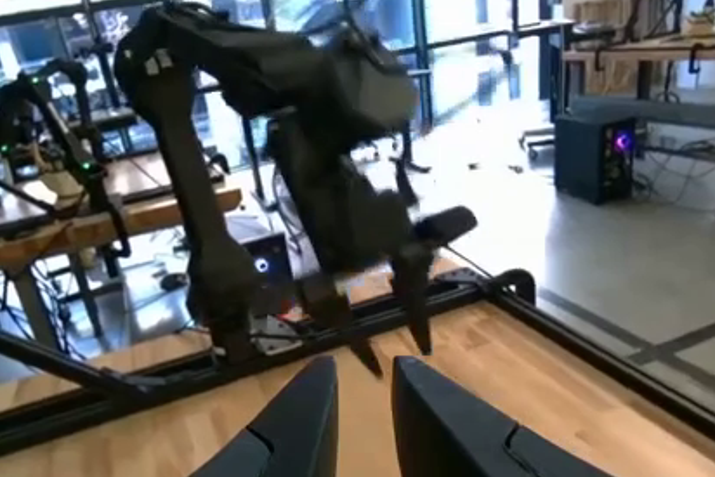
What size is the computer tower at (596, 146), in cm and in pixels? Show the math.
Real size ~ 52.1 cm
Edge pixels: (596, 113), (596, 203)
Size in the image = 203 - 113 = 90 px
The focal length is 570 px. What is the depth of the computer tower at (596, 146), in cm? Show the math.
Distance from the camera = focal length * real size / size in the image = 570 * 52.1 / 90 = 330.0 cm
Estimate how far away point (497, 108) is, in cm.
494.8
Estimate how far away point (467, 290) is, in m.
0.821
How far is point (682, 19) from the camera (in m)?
3.378
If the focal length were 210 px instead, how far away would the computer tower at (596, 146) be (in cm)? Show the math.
Distance from the camera = focal length * real size / size in the image = 210 * 52.1 / 90 = 121.6 cm
